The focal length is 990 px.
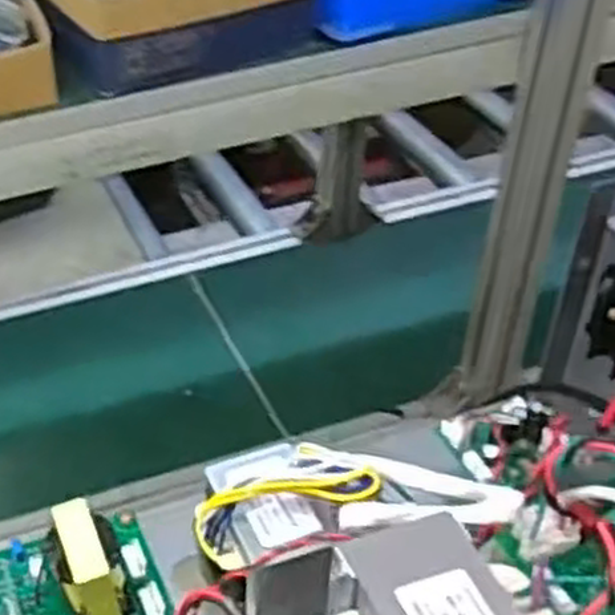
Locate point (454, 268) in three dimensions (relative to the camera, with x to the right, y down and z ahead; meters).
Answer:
(0.182, -0.046, 1.312)

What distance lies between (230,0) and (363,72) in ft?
0.485

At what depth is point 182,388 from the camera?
1072 mm

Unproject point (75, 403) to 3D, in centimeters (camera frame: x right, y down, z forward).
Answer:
(-25.3, 10.4, 105.6)

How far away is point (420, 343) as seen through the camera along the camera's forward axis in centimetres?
122.6

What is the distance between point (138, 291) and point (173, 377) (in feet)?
0.523

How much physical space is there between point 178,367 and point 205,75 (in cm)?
44.0

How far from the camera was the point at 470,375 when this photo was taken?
40.32 inches

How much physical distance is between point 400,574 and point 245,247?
92.5 cm

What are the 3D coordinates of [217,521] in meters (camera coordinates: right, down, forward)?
(-0.044, 0.104, 0.473)

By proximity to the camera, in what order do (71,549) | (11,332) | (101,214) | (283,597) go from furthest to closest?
(101,214) > (11,332) > (283,597) > (71,549)

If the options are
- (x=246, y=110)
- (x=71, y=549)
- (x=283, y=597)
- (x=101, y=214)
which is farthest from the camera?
(x=101, y=214)

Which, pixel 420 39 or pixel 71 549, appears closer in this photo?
pixel 71 549

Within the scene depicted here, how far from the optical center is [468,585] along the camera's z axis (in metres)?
0.393

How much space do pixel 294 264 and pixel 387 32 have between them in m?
0.570

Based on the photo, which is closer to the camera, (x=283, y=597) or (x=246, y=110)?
(x=283, y=597)

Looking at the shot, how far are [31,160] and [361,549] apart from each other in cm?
42.2

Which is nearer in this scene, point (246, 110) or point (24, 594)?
point (24, 594)

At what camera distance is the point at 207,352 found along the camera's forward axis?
1114 mm

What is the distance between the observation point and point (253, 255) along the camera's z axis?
51.02 inches

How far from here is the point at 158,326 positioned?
1.152 m

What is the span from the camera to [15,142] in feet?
2.255

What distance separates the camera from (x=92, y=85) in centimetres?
69.7
